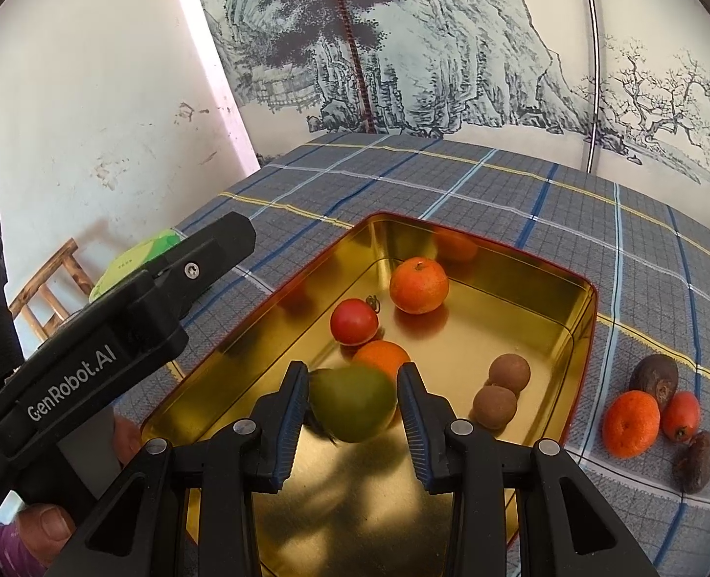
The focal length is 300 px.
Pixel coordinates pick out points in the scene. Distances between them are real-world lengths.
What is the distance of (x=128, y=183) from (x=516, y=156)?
1.012 m

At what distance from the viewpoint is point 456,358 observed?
0.183 m

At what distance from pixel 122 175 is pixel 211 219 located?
61.4 cm

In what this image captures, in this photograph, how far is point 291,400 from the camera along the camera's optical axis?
9.3cm

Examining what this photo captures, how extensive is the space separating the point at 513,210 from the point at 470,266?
138 millimetres

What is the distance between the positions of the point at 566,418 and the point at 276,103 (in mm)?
917

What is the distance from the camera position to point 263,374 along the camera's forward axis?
0.654 ft

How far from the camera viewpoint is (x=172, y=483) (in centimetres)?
5.6

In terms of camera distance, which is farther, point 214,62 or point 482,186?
point 214,62

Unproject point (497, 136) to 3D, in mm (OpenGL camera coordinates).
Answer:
(282, 300, -495)

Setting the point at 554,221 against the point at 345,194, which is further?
the point at 345,194

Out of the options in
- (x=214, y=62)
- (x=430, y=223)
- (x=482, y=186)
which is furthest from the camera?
(x=214, y=62)

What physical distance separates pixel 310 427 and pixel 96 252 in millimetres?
963

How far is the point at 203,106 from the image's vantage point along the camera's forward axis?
2.589 feet

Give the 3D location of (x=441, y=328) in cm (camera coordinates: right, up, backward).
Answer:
(6.0, -2.7, -20.2)

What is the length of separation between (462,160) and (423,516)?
1.399 feet

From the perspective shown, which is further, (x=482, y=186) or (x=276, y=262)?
(x=482, y=186)

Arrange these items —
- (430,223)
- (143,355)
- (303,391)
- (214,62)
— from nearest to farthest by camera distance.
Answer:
(143,355) < (303,391) < (430,223) < (214,62)

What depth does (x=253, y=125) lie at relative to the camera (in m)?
0.838

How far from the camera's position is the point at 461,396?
0.164 metres

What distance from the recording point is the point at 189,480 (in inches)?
2.39

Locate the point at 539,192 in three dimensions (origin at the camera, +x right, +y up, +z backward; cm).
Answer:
(22.7, 11.8, -30.6)

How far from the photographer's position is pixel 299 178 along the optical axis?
1.457ft
